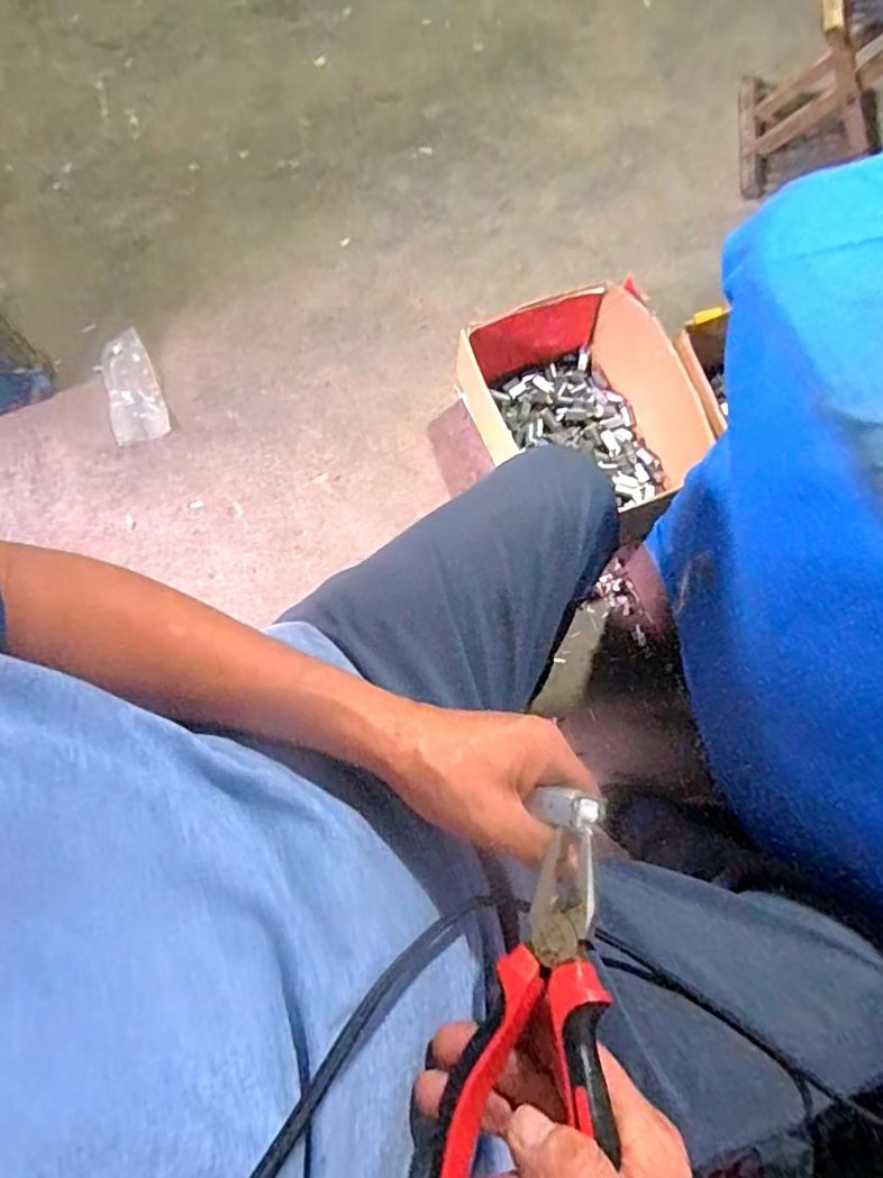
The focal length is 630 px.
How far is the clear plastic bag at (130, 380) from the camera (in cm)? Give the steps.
Opposite edges: (121, 332), (148, 441)
True span ≈ 20.7 cm
Span in pixels = √((148 - 121)² + (441 - 332)²) = 112 px
Distance = focal length · true span / span in pixels = 630 · 20.7 / 112 = 116.4 cm
